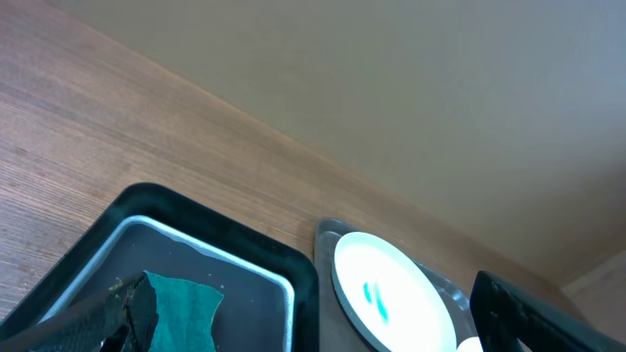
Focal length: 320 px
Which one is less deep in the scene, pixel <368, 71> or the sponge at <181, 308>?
the sponge at <181, 308>
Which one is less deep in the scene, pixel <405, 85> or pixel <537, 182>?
pixel <405, 85>
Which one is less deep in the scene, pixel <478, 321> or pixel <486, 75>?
pixel <478, 321>
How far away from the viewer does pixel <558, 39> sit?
around 55.2 cm
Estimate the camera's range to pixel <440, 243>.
around 65.3 cm
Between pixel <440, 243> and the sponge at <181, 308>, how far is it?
around 56.5 cm
